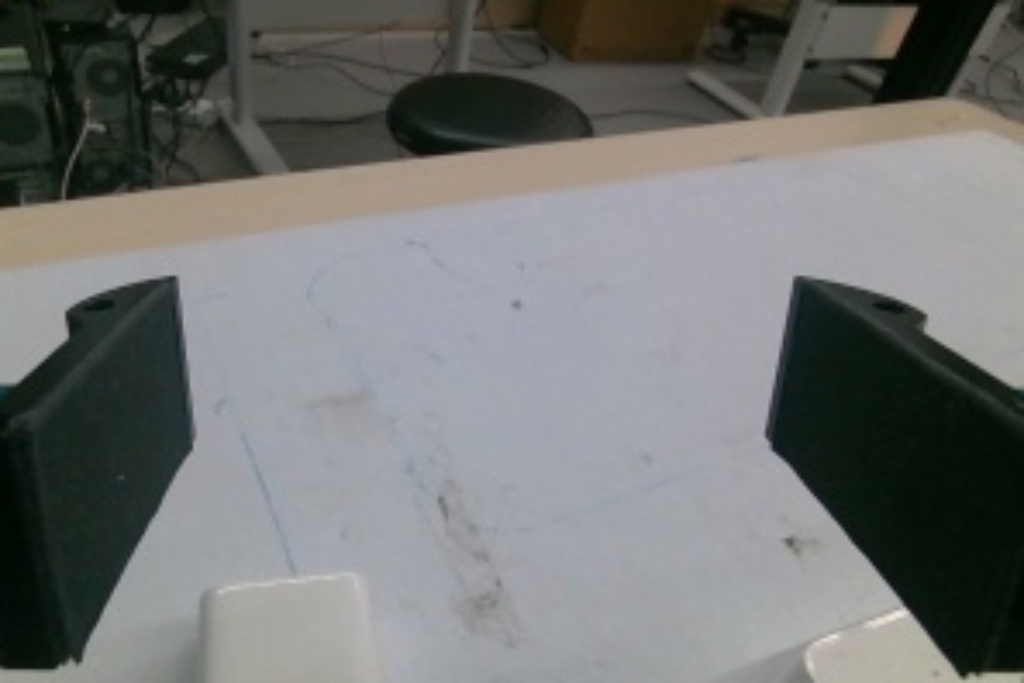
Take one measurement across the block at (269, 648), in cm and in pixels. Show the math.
True size: about 4.5 cm
Endpoints: (201, 648), (374, 648)
Size in pixels = 374 - 201 = 173 px
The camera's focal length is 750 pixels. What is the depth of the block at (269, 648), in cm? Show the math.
Distance = focal length * true size / size in pixels = 750 * 4.5 / 173 = 19.5 cm
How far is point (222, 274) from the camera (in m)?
0.362
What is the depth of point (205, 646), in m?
0.195
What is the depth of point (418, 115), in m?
1.081
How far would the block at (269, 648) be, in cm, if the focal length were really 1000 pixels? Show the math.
Distance = focal length * true size / size in pixels = 1000 * 4.5 / 173 = 26.0 cm
